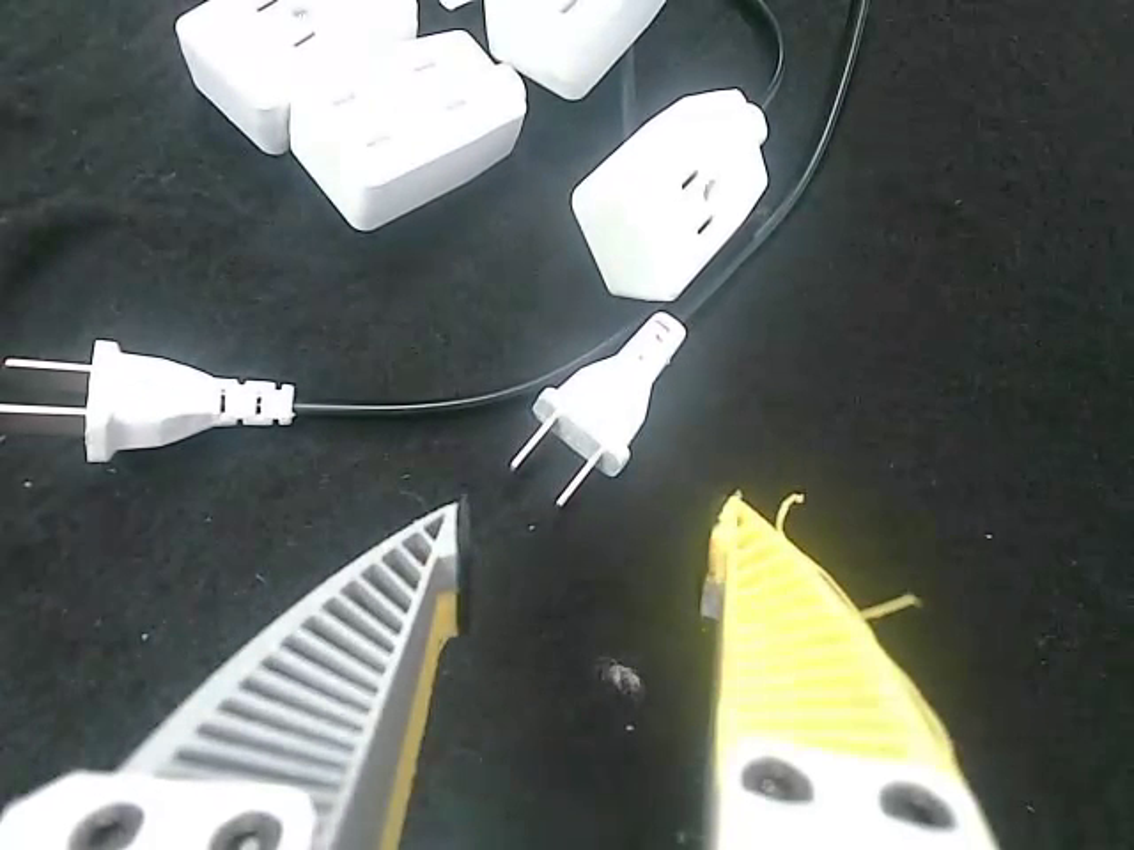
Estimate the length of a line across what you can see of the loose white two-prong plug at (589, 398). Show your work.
Real span: about 2.0 cm
Edges: (560, 385), (642, 422)
Apparent span = sqrt((642 - 560)^2 + (422 - 385)^2) = 90 px
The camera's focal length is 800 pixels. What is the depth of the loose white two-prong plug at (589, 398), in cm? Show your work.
Depth = focal length * real span / apparent span = 800 * 2.0 / 90 = 17.8 cm
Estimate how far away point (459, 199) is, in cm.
19.9
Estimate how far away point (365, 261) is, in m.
0.190
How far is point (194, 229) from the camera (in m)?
0.185
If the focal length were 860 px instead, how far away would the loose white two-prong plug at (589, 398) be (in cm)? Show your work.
Depth = focal length * real span / apparent span = 860 * 2.0 / 90 = 19.1 cm
